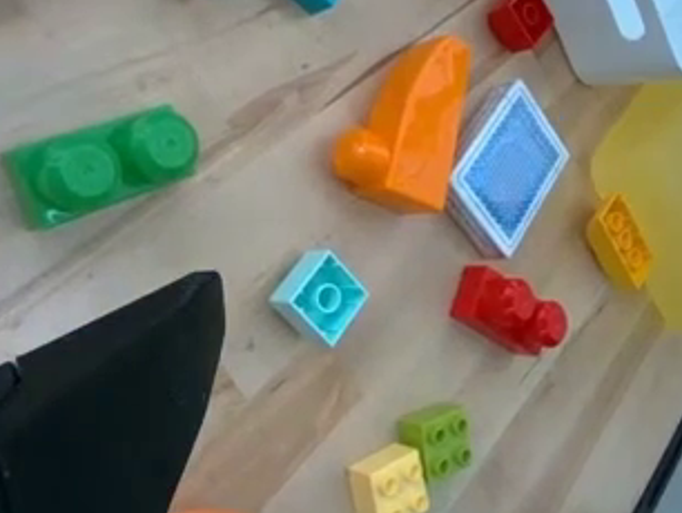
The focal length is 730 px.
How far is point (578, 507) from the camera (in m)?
0.472
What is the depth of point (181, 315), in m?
0.091
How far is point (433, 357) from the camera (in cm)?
40.1
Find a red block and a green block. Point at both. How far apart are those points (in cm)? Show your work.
Red block: at (498, 308), depth ≈ 39.9 cm
Green block: at (88, 168), depth ≈ 25.6 cm
Offset in the image plane ≈ 17.8 cm
Depth offset = 39.9 − 25.6 = 14.3 cm
Distance = √(offset in the image plane² + depth offset²) = √(17.8² + 14.3²) = 22.8 cm
